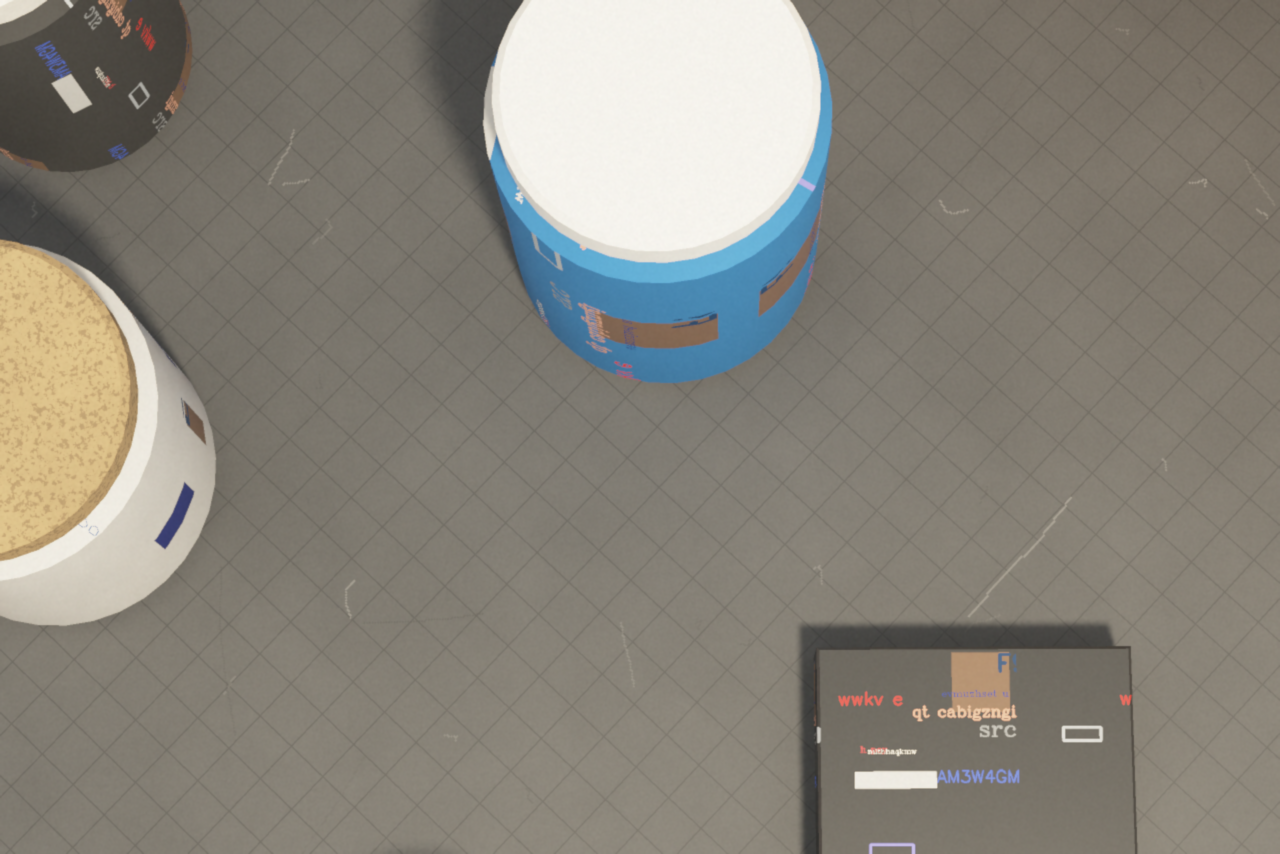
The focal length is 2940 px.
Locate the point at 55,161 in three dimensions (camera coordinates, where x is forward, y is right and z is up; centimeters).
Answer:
(84.7, -16.8, 7.6)

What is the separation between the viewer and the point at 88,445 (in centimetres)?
73.2

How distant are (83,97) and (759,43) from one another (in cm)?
20.1

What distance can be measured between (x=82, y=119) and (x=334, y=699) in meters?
0.177

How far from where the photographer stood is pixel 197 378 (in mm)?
851

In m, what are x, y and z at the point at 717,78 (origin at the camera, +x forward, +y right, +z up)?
(0.712, 0.019, 0.084)

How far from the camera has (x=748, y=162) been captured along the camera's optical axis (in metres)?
0.708

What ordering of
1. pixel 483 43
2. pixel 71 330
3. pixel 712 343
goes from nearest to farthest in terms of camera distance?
pixel 71 330
pixel 712 343
pixel 483 43

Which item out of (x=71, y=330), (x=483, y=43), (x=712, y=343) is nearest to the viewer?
(x=71, y=330)

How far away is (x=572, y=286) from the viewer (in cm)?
75.4

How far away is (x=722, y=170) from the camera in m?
0.708

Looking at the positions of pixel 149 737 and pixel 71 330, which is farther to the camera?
pixel 149 737

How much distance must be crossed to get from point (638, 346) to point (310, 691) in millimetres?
139

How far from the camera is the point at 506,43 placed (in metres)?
0.716

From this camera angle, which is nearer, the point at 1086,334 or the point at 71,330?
the point at 71,330

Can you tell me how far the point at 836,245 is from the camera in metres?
0.854

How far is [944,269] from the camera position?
85.1cm

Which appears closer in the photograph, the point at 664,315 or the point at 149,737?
the point at 664,315

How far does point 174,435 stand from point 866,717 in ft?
0.660

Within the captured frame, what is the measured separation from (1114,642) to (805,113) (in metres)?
0.204

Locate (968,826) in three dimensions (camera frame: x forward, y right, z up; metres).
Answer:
(0.794, 0.089, -0.108)

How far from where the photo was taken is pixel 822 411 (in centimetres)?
84.4

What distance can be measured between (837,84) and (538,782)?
0.221m
